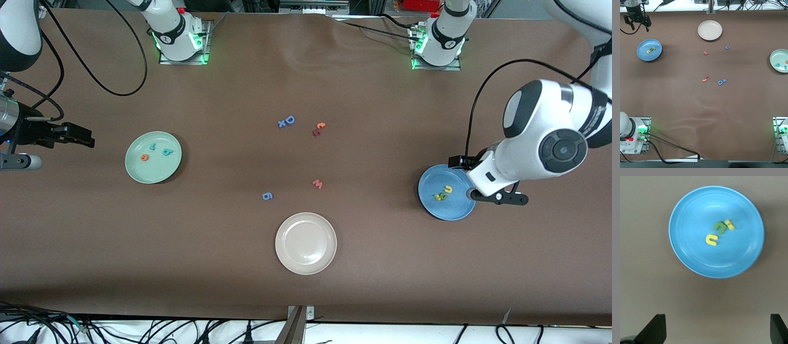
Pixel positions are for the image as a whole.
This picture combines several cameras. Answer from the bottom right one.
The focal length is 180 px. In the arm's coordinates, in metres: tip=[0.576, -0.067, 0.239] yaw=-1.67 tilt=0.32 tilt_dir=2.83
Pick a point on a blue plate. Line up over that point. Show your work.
Blue plate: at (719, 260)
Spot straight below the gripper: (732, 236)
Offset right in the picture: about -0.031 m
Offset up in the picture: about -0.055 m
Picture right, in the arm's axes = (cos(yaw), sin(yaw)) = (cos(-1.67), sin(-1.67)) = (-0.099, -0.995)
Picture up, in the arm's axes = (-sin(yaw), cos(yaw)) = (0.995, -0.099)
Move = offset right * picture right + offset up * picture up = -0.031 * (-0.099, -0.995) + (-0.055) * (0.995, -0.099) = (-0.052, 0.036) m
Goal = tip + move = (0.576, -0.067) + (-0.052, 0.036) = (0.524, -0.031) m
Distance to move = sqrt((-0.052)^2 + 0.036^2) = 0.063 m
Lined up before moving (within 0.02 m)? 0.063 >= 0.02, so no
